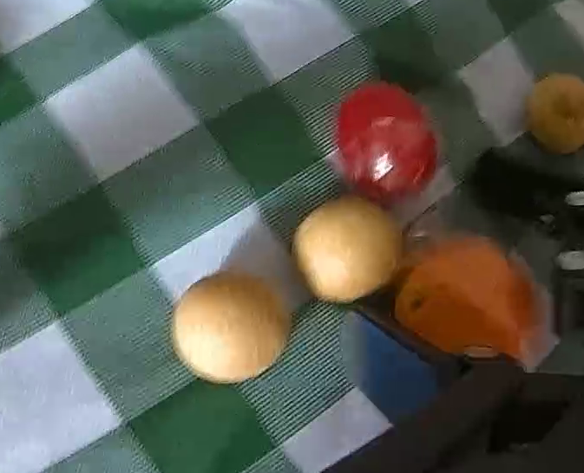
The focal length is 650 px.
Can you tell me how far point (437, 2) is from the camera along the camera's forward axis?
0.21m

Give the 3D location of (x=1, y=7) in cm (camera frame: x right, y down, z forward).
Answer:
(-8.7, -7.0, 17.3)

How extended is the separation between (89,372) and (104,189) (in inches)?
1.83

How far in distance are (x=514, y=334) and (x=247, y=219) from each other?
7.2 cm

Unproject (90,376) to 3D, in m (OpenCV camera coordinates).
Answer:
(-0.045, 0.033, 0.141)

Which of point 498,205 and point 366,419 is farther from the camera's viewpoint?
point 498,205

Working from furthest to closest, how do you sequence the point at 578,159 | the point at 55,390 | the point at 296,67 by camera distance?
the point at 578,159 > the point at 296,67 > the point at 55,390

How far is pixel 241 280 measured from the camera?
14.5 cm

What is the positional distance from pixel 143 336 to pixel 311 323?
0.134ft

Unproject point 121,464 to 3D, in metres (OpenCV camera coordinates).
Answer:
(-0.036, 0.052, 0.136)

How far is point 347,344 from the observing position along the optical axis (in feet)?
0.50

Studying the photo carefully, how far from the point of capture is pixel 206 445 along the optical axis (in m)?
0.14

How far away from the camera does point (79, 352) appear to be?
142 mm

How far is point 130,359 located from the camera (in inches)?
5.70

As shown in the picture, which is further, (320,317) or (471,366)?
(320,317)

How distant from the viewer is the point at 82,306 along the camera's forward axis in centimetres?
14.6

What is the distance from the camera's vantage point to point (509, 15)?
0.21 m

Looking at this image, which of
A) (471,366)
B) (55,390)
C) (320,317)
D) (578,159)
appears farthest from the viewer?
(578,159)

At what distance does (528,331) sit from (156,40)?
12.7 centimetres

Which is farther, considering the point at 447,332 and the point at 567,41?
the point at 567,41

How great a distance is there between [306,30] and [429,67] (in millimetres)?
41

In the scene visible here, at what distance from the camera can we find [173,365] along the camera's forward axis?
5.79 inches

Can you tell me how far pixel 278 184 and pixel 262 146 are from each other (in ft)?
0.04
